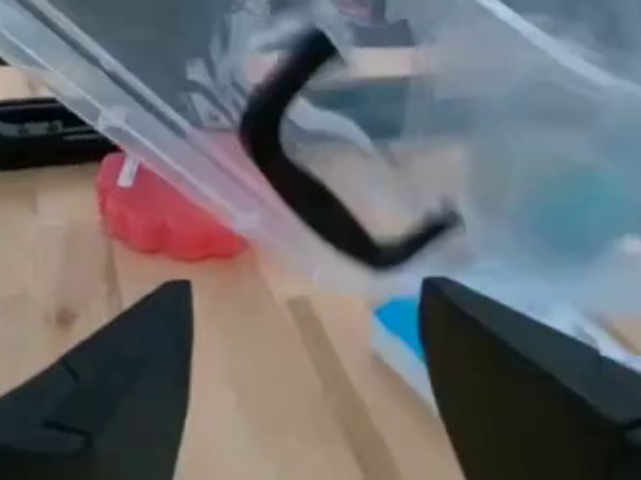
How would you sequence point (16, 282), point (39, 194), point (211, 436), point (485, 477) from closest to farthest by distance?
1. point (485, 477)
2. point (211, 436)
3. point (16, 282)
4. point (39, 194)

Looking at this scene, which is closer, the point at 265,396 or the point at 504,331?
the point at 504,331

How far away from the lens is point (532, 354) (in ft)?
0.267

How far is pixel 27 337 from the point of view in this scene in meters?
0.308

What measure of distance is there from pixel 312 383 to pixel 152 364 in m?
0.239

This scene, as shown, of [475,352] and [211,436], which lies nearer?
[475,352]

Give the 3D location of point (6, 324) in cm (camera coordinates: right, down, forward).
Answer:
(-16.6, 4.5, 31.3)

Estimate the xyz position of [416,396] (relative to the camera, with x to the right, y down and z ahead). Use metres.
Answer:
(0.045, 0.076, 0.315)

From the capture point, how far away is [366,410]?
304 mm

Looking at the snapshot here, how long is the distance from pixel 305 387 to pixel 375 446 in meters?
0.044

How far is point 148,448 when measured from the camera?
0.081 meters

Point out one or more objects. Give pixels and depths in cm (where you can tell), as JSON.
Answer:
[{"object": "black clip", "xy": [326, 194]}, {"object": "red disc", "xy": [171, 215], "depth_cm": 36.8}]

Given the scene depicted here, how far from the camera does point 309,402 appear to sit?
303mm

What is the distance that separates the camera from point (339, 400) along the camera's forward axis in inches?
12.04

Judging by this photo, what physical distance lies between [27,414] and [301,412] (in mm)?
247

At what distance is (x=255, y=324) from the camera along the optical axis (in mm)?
339

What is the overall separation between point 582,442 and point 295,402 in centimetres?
24.3

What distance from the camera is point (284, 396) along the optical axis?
11.93 inches
